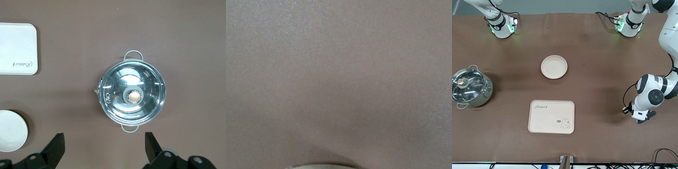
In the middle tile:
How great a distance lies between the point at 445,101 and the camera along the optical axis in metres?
0.16

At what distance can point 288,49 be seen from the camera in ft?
0.55

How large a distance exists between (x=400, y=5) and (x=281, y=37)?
2.68 inches

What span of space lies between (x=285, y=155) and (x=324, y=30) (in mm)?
78

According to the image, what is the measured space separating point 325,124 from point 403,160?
5.2 cm

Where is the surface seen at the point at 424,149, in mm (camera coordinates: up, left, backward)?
(-39, -51, -168)

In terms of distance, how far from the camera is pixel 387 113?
0.17 meters

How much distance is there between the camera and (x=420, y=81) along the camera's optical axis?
0.538 ft

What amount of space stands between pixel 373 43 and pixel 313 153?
0.07 m

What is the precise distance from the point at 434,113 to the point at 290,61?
0.292 ft

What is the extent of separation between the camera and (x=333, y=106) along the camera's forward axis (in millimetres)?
168

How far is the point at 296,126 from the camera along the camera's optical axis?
0.17 m

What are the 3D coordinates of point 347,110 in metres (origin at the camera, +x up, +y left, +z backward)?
(-0.015, -0.005, -0.168)

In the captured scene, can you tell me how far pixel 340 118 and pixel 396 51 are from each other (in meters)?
0.05

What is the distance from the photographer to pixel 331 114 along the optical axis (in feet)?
0.55

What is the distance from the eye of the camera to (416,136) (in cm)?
16.7

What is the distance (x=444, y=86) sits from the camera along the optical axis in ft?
0.54

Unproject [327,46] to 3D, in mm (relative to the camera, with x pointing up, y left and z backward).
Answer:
(21, 6, -165)
